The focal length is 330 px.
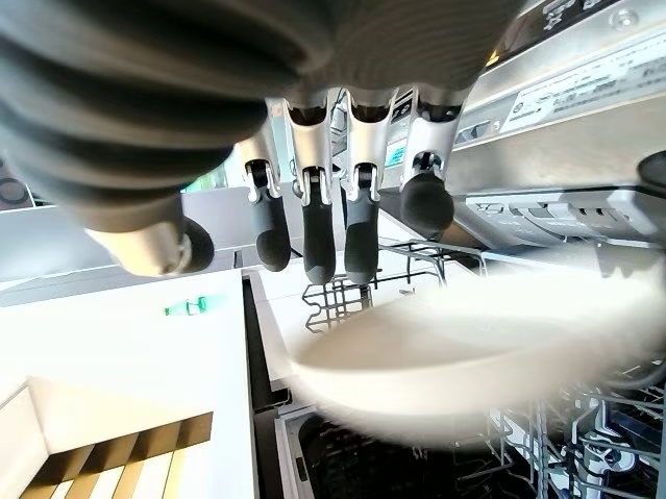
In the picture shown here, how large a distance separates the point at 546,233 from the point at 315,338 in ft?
0.644

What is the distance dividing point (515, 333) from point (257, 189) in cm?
13.1

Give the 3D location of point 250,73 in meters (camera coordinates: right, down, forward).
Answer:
(-0.014, -0.029, 0.056)

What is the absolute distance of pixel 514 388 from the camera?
0.125 m

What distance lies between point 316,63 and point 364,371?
0.370ft

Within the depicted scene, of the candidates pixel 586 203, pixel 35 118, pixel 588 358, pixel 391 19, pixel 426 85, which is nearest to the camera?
pixel 35 118

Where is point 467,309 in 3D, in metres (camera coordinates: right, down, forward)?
(0.090, 0.041, 0.223)

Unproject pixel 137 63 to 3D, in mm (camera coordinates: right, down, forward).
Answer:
(-25, -24, 42)

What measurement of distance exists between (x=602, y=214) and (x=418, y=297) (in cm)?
12.1

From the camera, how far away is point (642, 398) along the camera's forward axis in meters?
0.257

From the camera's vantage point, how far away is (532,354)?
13.3 centimetres

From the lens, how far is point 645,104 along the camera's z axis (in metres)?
0.134

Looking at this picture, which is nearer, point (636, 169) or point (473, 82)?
point (473, 82)

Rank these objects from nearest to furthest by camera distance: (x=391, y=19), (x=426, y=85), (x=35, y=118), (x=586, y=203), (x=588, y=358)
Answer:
1. (x=35, y=118)
2. (x=391, y=19)
3. (x=426, y=85)
4. (x=588, y=358)
5. (x=586, y=203)

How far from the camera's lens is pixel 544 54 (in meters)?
0.173

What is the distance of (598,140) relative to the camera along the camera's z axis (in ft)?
0.532

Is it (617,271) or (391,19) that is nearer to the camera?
(391,19)

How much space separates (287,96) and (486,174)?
202 millimetres

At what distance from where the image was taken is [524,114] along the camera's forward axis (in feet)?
0.618

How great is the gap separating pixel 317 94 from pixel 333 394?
110 mm

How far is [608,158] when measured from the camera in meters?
0.168

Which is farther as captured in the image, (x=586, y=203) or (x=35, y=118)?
(x=586, y=203)

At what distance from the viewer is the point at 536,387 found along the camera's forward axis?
0.130 m
